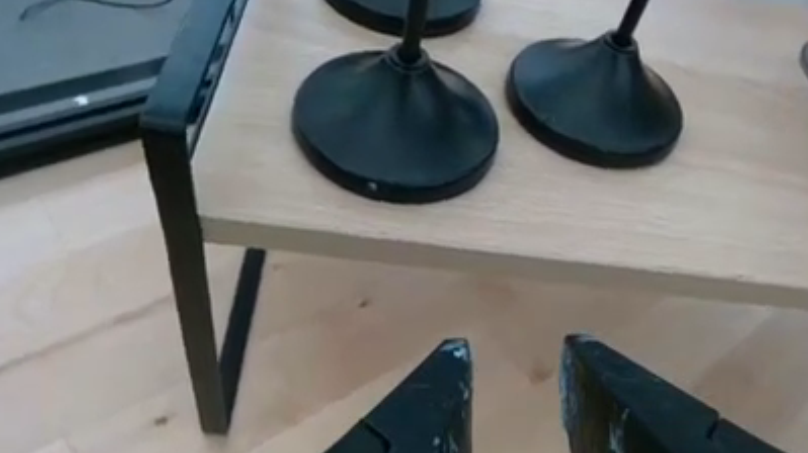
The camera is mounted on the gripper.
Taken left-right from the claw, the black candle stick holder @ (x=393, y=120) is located 0.028 m to the left.
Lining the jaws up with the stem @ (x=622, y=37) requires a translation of 0.050 m to the right and 0.046 m up.
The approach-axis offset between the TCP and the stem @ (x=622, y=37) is 0.146 m.
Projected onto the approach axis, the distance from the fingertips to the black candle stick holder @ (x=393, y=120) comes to 0.106 m.
